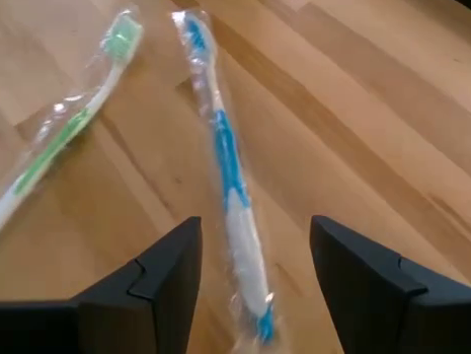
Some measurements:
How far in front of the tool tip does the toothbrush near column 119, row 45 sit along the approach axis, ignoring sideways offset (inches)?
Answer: 5 in
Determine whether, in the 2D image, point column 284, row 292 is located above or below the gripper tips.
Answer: below
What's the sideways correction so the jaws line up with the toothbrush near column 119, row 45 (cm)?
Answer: left: 8 cm
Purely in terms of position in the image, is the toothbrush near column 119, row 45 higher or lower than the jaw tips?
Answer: higher
